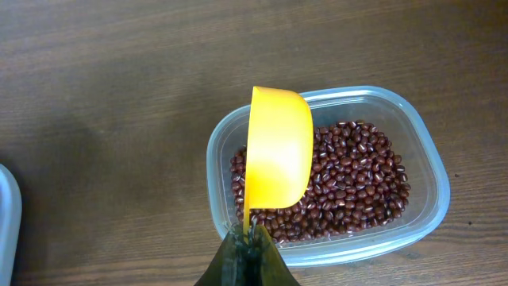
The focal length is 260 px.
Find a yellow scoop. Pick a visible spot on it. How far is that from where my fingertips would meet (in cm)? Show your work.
Where the fingertips would meet: pixel (251, 237), depth ≈ 9.5 cm
Yellow scoop: pixel (279, 140), depth ≈ 10.8 cm
Forward = object depth − fingertip depth = 10.8 − 9.5 = 1.3 cm
Right of the fingertips ≈ 1.2 cm
Down from the fingertips ≈ -3.6 cm
Total distance = √(forward² + right² + down²) = √(1.3² + 1.2² + (-3.6)²) = 4.0 cm
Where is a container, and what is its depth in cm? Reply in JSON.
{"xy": [369, 103], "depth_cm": 20.2}
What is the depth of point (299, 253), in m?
0.16
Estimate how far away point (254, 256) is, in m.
0.07
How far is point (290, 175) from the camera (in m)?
0.11
